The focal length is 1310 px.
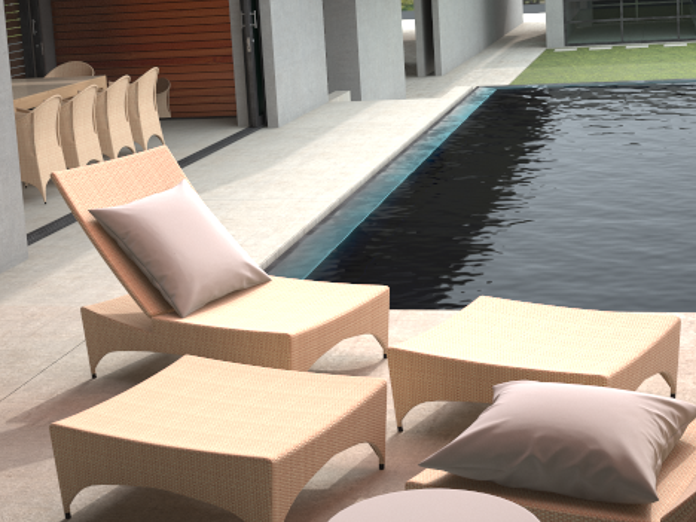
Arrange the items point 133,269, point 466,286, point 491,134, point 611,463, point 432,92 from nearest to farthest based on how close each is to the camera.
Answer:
point 611,463, point 133,269, point 466,286, point 491,134, point 432,92

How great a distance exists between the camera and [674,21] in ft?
98.1

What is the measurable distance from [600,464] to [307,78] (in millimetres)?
12826

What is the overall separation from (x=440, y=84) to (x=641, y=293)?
16937 mm

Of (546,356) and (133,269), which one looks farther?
(133,269)

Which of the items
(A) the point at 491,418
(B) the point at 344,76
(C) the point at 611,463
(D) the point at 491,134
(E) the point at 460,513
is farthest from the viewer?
(B) the point at 344,76

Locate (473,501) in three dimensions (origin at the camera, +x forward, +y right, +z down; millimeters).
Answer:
(2980, 277, 530)

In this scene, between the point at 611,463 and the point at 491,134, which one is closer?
the point at 611,463

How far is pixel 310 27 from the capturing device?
15.8m

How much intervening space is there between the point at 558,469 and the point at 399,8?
1856 centimetres

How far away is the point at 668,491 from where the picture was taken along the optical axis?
327cm

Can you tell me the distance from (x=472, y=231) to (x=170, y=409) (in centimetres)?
507

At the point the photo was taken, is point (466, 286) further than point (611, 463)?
Yes

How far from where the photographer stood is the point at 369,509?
297 cm

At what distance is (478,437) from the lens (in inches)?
131

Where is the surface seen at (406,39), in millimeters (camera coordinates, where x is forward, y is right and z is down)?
(36041, 1626, -6128)

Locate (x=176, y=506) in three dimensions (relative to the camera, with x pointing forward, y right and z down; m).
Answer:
(4.01, -0.52, 0.73)

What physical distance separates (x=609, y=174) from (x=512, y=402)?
7.41 meters

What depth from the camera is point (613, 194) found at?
9.82 m

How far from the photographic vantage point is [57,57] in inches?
777

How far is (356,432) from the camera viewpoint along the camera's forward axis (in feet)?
13.1

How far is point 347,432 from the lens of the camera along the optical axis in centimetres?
393

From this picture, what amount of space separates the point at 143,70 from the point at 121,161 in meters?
14.4
